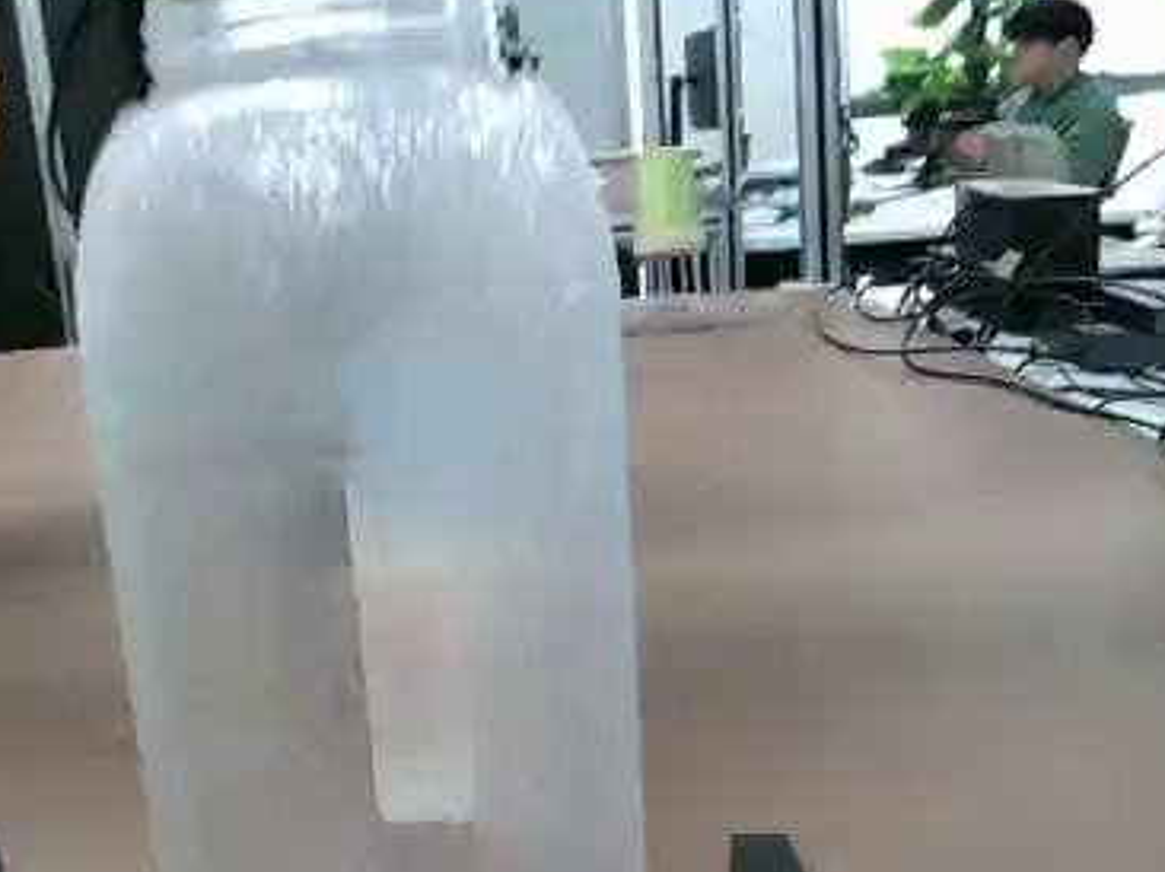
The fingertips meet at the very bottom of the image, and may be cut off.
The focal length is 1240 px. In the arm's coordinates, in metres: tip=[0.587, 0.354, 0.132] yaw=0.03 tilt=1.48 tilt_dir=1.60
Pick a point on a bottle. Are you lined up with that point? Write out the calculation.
Bottle: pixel (367, 383)
Where the gripper would land if it went straight down: below the image
Gap right in the image ≈ 0.002 m
Gap up in the image ≈ 0.029 m
Image right, in the arm's axes = (cos(yaw), sin(yaw)) = (cos(0.03), sin(0.03)) = (1.000, 0.030)
Image up, in the arm's axes = (-sin(yaw), cos(yaw)) = (-0.030, 1.000)
Move = gap right × image right + gap up × image up = 0.002 × (1.000, 0.030) + 0.029 × (-0.030, 1.000) = (0.001, 0.029) m
Goal = tip + move = (0.587, 0.354) + (0.001, 0.029) = (0.588, 0.383) m
Distance to move = √(0.001² + 0.029²) = 0.029 m
Lined up (within 0.02 m)? 0.029 ≥ 0.02, so no
